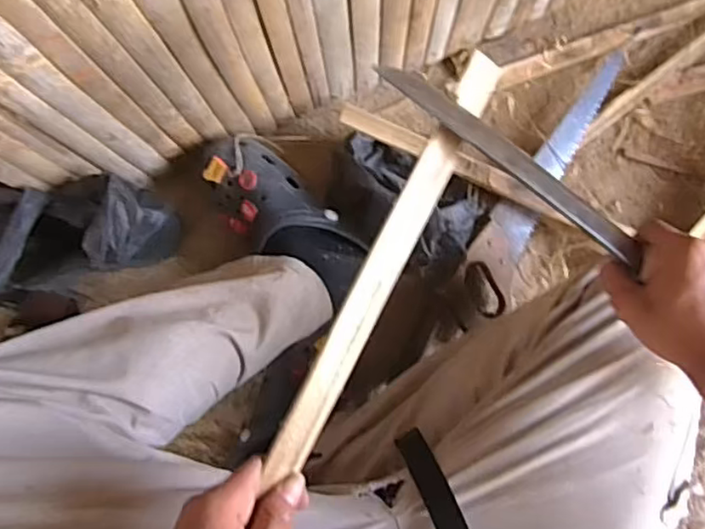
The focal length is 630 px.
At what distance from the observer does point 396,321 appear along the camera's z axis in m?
0.77

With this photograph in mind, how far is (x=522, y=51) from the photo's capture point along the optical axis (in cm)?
81.8

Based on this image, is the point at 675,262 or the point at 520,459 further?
the point at 520,459

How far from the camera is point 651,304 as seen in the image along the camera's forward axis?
42.8 centimetres

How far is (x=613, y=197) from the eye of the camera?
2.614 feet

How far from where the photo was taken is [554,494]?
0.50 meters

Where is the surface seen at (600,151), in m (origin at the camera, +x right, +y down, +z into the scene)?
(0.324, -0.147, 0.812)

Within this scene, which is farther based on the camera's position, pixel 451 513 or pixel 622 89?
pixel 622 89

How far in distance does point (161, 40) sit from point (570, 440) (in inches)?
18.72

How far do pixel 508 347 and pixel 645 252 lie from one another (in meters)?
0.19

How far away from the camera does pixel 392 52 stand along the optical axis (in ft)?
2.40

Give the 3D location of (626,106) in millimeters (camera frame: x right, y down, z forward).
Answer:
(356, -205, 807)

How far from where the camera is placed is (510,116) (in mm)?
803

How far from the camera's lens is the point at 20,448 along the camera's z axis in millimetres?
493

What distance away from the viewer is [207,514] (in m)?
0.38

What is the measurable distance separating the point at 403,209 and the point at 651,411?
28.4 cm

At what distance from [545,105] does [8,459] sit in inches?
27.79

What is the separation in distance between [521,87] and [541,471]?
1.674 ft

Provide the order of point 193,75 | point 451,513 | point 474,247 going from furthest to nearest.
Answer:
1. point 474,247
2. point 193,75
3. point 451,513

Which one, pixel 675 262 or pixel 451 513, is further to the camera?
pixel 451 513

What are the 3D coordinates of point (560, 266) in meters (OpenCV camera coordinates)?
(0.264, 0.003, 0.789)

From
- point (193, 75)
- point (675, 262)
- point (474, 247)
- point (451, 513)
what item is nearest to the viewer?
point (675, 262)

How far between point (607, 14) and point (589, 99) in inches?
5.48
